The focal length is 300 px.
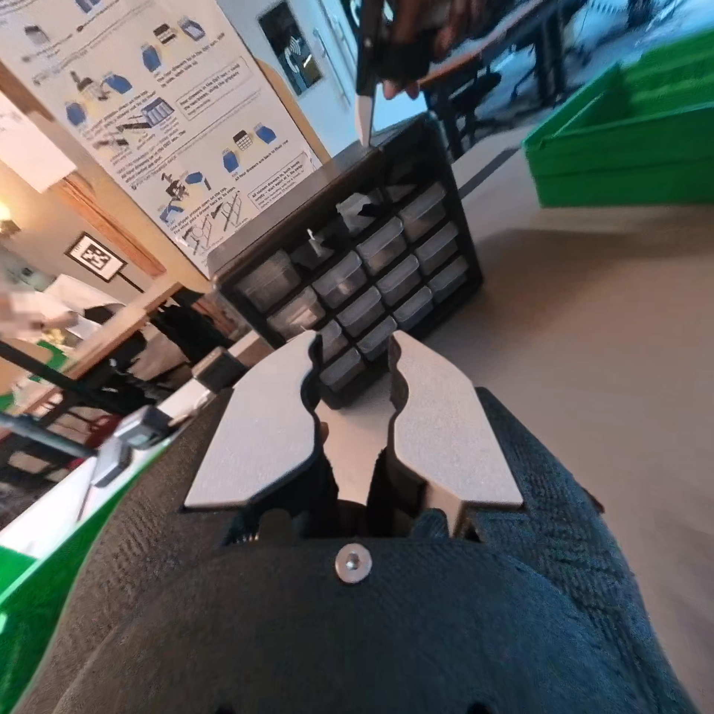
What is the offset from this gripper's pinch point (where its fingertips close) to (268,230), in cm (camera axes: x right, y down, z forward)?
(-8.0, -10.6, 13.0)

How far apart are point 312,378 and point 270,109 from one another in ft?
1.89

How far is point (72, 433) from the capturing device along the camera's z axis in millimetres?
2164

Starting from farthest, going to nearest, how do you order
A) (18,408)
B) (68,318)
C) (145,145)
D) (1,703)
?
(68,318) > (18,408) > (145,145) > (1,703)

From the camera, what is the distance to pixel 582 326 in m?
0.30

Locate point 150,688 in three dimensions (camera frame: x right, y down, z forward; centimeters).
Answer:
(-2.6, 4.2, 3.8)

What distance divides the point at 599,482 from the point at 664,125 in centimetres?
34.9

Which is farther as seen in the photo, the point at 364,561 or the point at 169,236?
the point at 169,236

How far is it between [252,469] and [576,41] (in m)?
5.16

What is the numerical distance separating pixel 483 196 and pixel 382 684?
695mm

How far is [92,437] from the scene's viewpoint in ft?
6.63

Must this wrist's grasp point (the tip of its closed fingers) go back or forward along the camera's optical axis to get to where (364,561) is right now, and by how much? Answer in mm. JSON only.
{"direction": "back", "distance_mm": 93}

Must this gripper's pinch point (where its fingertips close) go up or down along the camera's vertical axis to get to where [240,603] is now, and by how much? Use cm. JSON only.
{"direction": "down", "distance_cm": 4.7}

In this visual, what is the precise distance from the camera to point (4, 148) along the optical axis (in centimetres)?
177.3

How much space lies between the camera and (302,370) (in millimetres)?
101

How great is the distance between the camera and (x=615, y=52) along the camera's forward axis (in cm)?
263.0

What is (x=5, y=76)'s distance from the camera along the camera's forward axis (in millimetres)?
2812

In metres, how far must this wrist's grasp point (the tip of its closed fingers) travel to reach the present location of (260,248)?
0.17

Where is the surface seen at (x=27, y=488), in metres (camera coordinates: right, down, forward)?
(-2.043, 0.812, 1.857)

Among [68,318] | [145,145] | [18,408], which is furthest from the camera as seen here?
[68,318]

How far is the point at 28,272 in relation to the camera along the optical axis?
4505 millimetres

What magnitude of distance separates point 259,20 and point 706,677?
5440mm

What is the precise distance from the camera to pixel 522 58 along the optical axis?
387.6 cm

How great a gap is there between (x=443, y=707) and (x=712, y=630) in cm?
22.6

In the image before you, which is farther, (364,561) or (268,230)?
(268,230)

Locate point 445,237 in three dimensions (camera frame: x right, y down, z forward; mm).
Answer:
(103, -138, 347)

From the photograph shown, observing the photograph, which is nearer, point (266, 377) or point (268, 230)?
point (266, 377)
